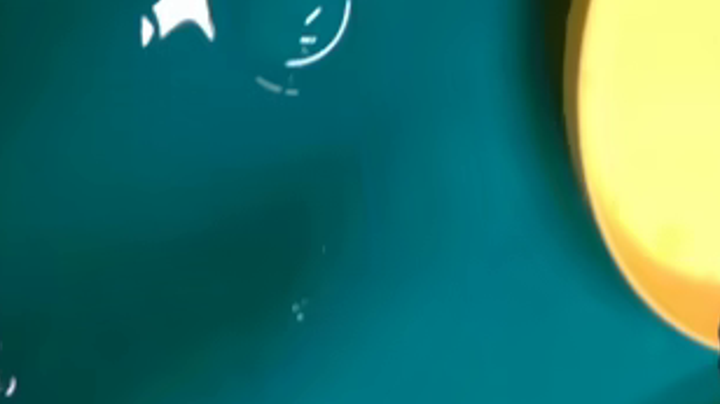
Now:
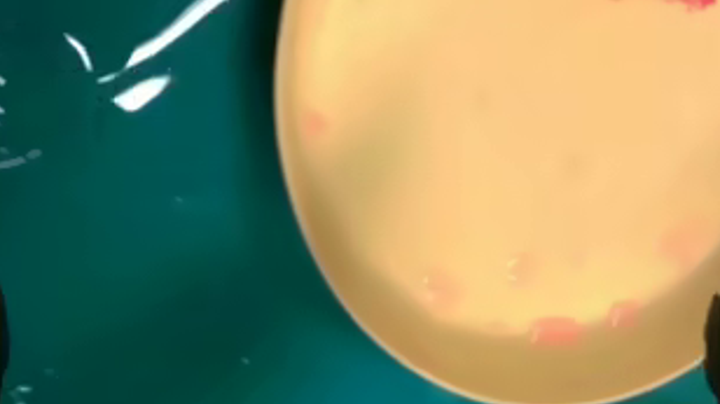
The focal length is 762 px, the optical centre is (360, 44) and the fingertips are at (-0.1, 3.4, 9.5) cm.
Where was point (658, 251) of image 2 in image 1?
out of view
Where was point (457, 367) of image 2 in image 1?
[683, 311]
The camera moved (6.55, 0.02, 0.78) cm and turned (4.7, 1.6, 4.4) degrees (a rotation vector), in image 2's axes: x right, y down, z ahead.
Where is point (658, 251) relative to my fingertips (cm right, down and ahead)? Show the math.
Same point in image 1: out of view, so can't triangulate
Estimated depth ≈ 23.2 cm
Right of the camera = (x - centre x) * depth / focal length = (658 - 360) * 23.2 / 762 = 9.1 cm
Down from the camera = (y - centre y) * depth / focal length = (251 - 44) * 23.2 / 762 = 6.3 cm
From the fingertips = (right, down, depth) - fingertips = (9.1, 6.3, 23.2) - (-0.1, 3.4, 9.5) = (9.2, 2.9, 13.7) cm
Is that point where the fingertips would close? no
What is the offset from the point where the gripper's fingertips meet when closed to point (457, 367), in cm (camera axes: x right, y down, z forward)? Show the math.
Same point in image 1: (683, 311)
Lens distortion: small
Corrected for the turn = (683, 311) rotated by (-4.7, -1.6, -4.4) degrees = (690, 354)
Parallax in x = 690 - 457 = 233 px
Pixels from centre = 690 - 360 = 330 px
Depth = (focal length * move right - pixels from centre * move ahead) / parallax = (762 * 6.55 - 330 * 0.78) / 233 = (4991.1 - 257.4) / 233 = 4733.7 / 233 = 20.3 cm
Right of the camera = (x - centre x) * depth / focal length = (457 - 360) * 20.3 / 762 = 2.6 cm
Down from the camera = (y - centre y) * depth / focal length = (367 - 44) * 20.3 / 762 = 8.6 cm
From the fingertips = (right, down, depth) - fingertips = (2.6, 8.6, 20.3) - (-0.1, 3.4, 9.5) = (2.7, 5.2, 10.8) cm
Is that point where the fingertips would close? no
